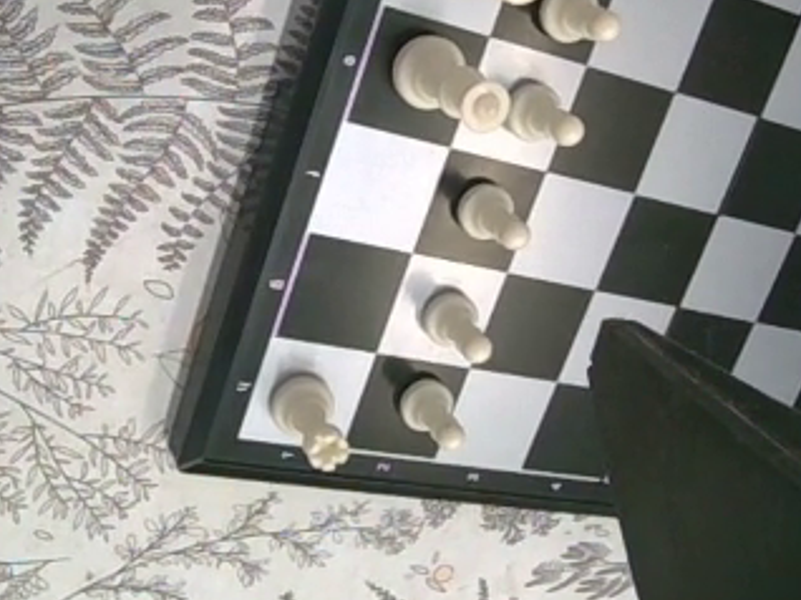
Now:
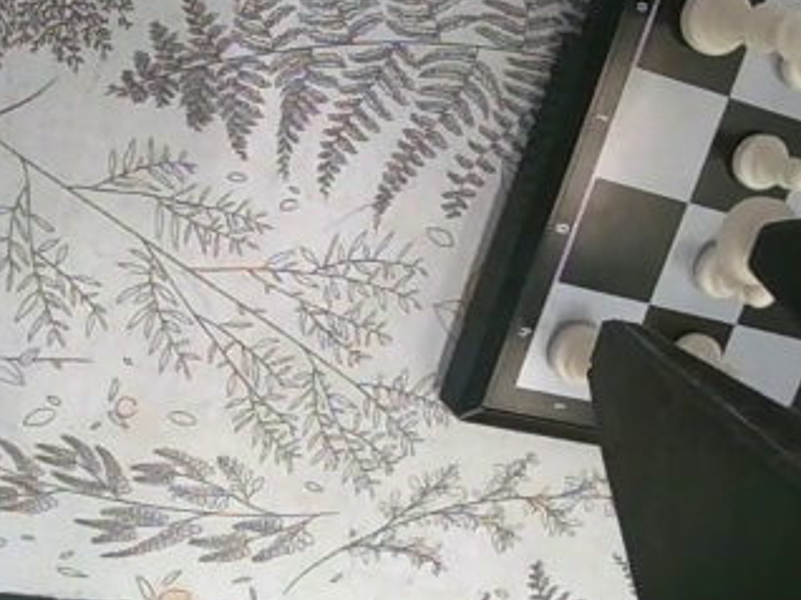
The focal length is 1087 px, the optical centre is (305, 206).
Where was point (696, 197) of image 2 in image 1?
[420, 248]
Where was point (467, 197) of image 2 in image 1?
[185, 249]
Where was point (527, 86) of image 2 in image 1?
[243, 136]
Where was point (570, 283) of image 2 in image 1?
[288, 337]
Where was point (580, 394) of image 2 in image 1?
[305, 443]
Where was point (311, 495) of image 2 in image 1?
[41, 543]
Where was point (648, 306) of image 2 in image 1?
[375, 355]
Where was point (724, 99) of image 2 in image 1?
[444, 150]
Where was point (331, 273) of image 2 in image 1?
[43, 329]
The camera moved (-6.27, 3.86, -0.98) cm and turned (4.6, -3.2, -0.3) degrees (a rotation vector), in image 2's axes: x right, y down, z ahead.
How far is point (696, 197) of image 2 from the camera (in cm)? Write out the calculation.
In image 1: (420, 248)
Lens distortion: small
Without the rotation = (420, 248) rotated by (-4.6, 3.2, 0.3) degrees = (482, 337)
Parallax in x = 482 - 696 = -214 px
Pixels from centre = 482 - 305 = 177 px
Depth = (focal length · move right - pixels from centre · move ahead) / parallax = (1087 · (-6.27) - 177 · (-0.98)) / (-214) = (-6815.49 - (-173.46)) / (-214) = -6642.03 / (-214) = 31.0 cm
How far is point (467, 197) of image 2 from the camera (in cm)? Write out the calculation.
In image 1: (185, 249)
Lens distortion: small
Without the rotation = (185, 249) rotated by (-4.6, 3.2, 0.3) degrees = (245, 336)
Parallax in x = 245 - 467 = -222 px
Pixels from centre = 245 - 305 = -60 px
Depth = (focal length · move right - pixels from centre · move ahead) / parallax = (1087 · (-6.27) - (-60) · (-0.98)) / (-222) = (-6815.49 - 58.8) / (-222) = -6874.29 / (-222) = 31.0 cm
